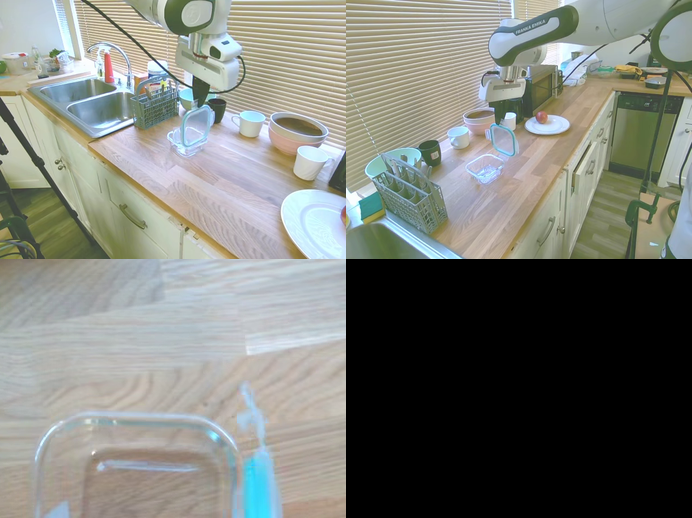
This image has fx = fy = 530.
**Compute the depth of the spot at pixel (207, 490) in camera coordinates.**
about 35.9 cm

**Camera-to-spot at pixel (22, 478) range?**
about 37.7 cm

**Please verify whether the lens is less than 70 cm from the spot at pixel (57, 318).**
yes

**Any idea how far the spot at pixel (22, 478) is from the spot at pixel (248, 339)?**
about 18.8 cm

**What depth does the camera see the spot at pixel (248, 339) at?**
about 37.7 cm

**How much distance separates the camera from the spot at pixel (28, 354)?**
about 39.5 cm

